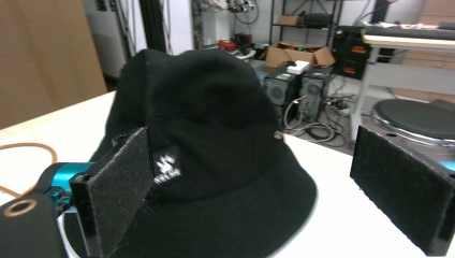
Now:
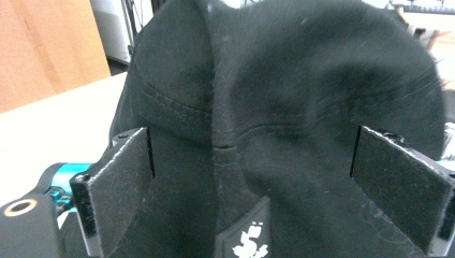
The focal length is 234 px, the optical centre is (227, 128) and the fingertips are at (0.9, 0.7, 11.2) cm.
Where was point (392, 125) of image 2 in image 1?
[247, 112]
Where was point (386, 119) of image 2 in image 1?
[243, 110]
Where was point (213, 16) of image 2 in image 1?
[149, 66]
